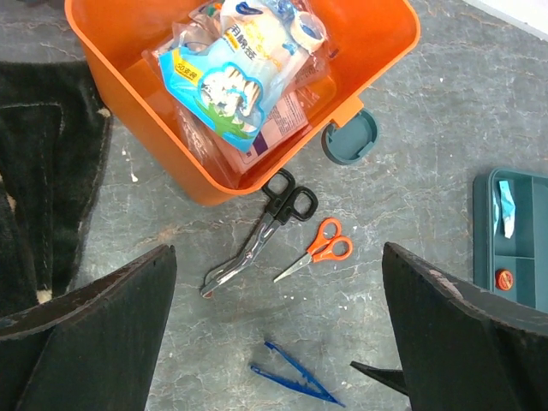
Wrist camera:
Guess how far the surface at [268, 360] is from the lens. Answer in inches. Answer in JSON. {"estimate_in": 13.8}
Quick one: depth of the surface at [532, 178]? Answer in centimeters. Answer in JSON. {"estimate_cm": 46.0}
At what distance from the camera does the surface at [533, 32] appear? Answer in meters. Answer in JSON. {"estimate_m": 0.526}
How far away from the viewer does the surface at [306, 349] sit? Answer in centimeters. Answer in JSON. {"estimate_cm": 36.3}
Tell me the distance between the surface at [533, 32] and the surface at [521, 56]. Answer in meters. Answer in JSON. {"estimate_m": 0.050}
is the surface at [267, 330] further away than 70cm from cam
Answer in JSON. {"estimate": false}
